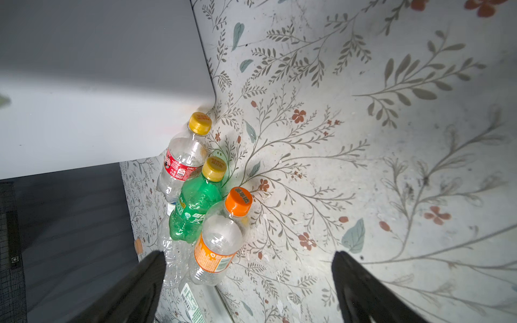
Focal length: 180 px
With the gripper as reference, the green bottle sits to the left.
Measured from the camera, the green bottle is 10in away.
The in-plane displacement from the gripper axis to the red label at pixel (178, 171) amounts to 4in to the left and 2in down.
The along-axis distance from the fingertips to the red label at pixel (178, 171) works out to 7in.
